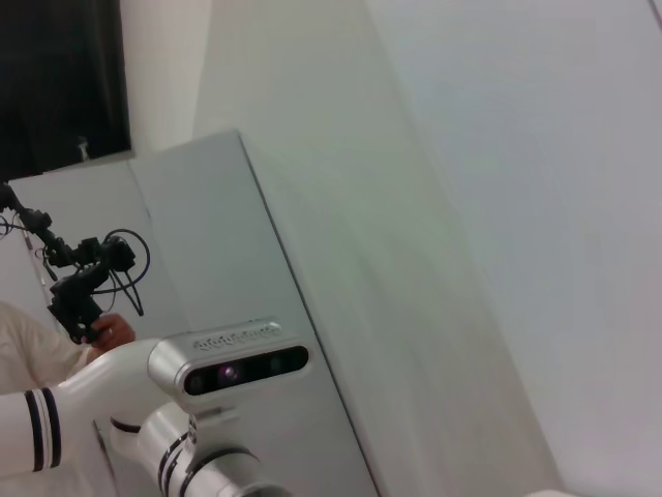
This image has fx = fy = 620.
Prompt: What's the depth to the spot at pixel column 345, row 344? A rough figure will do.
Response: 152 centimetres

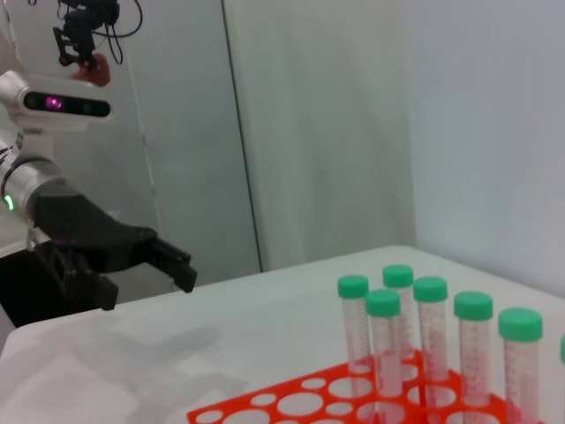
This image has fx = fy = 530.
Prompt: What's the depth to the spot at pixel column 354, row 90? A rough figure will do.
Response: 105 centimetres

